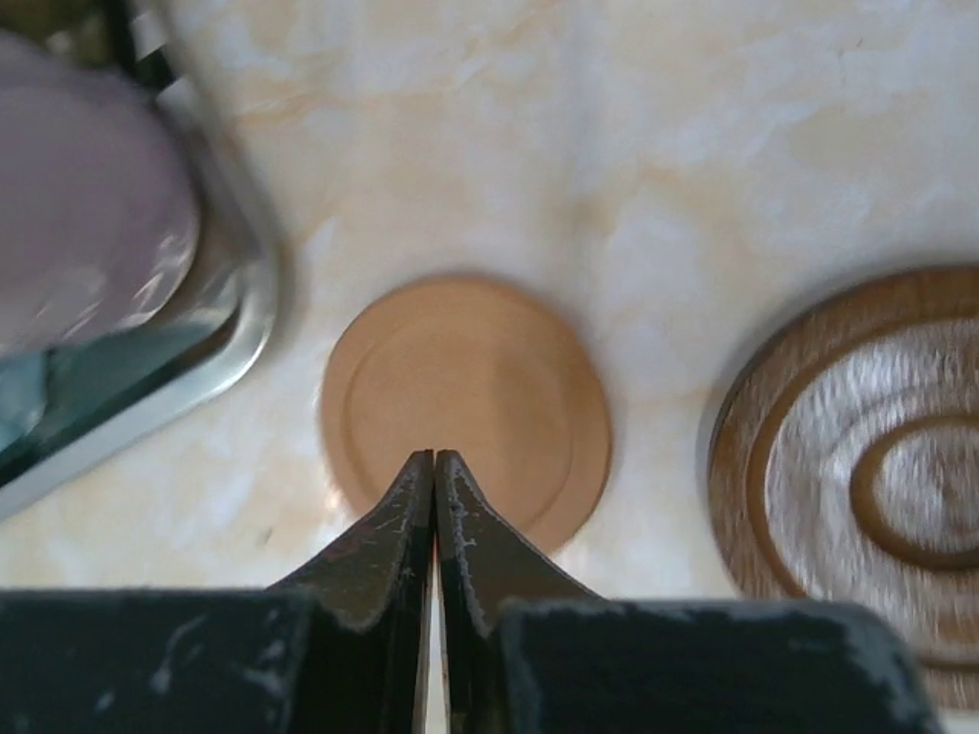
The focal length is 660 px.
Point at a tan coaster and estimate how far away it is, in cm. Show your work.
Position in the image: (459, 367)
Opposite edges: (325, 374), (610, 435)
Apparent size = sqrt((610 - 325)^2 + (435 - 374)^2) = 291 px
Real size: about 8.8 cm
Depth = focal length * real size / apparent size = 660 * 8.8 / 291 = 20.0 cm
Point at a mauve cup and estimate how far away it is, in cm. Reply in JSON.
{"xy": [5, 214], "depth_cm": 14.1}
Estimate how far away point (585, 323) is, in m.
0.18
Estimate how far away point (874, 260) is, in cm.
15.9
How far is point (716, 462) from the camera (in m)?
0.17
